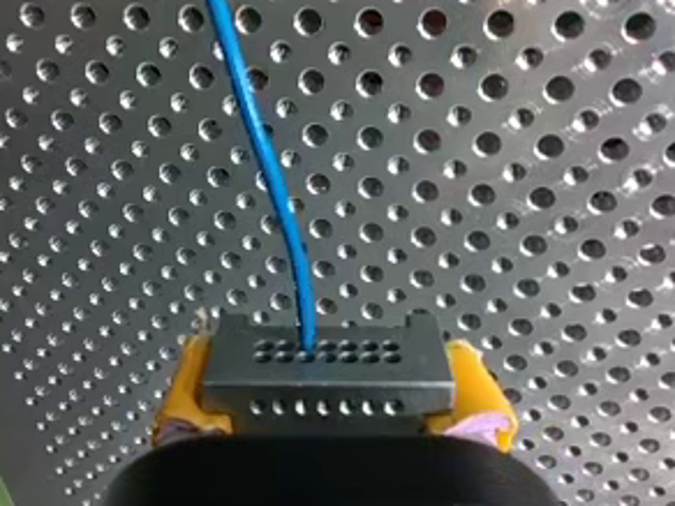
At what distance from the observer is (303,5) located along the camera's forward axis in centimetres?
22.5

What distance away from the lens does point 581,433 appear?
31.2 cm

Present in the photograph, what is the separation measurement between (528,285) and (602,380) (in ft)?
0.182

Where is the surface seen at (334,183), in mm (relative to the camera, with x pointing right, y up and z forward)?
(-1, 26, 262)

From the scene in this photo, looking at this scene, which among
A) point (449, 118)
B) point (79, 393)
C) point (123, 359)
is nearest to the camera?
point (449, 118)

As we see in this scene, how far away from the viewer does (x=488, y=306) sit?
282 millimetres

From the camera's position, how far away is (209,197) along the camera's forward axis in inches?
10.89

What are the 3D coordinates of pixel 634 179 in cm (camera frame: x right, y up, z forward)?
(10.0, 2.5, 23.9)

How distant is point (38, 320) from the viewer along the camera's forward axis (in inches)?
13.39

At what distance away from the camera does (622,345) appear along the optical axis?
0.919ft

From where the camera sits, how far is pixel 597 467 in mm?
328

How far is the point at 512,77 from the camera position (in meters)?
0.226

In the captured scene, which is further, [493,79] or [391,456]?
[493,79]

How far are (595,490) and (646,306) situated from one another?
0.371 ft

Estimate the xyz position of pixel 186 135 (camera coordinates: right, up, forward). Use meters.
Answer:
(-0.057, 0.044, 0.262)

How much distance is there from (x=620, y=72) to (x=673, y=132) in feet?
0.090

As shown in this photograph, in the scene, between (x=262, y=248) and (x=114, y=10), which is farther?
(x=262, y=248)

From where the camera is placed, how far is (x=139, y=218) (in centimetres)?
29.2

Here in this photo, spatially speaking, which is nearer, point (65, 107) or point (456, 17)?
point (456, 17)

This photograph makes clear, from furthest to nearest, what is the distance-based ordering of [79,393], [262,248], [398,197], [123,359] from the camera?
1. [79,393]
2. [123,359]
3. [262,248]
4. [398,197]

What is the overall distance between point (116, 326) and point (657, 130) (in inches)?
9.64

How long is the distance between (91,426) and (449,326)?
216 mm

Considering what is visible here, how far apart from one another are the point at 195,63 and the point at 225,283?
9.8 centimetres
